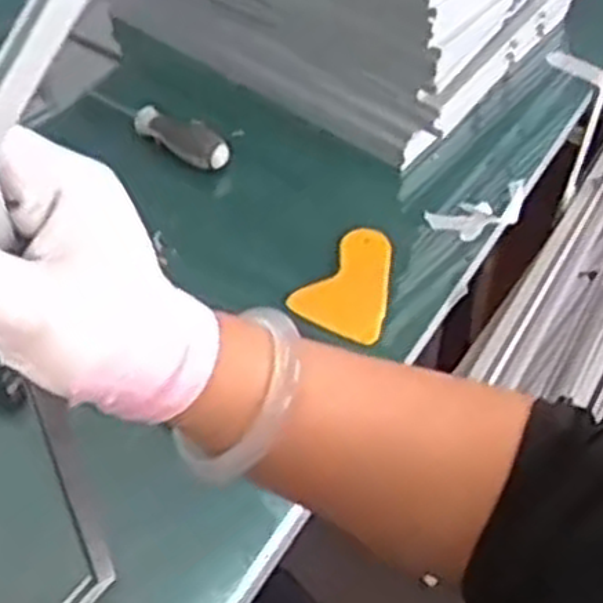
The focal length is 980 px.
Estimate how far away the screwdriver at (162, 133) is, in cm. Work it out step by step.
Edge pixels: (94, 90), (225, 168)
Actual span across the line of sight ≈ 12.7 cm
Apparent span = √((225 − 94)² + (168 − 90)²) = 152 px
Distance from the camera = focal length × actual span ÷ apparent span = 980 × 12.7 ÷ 152 = 81.9 cm
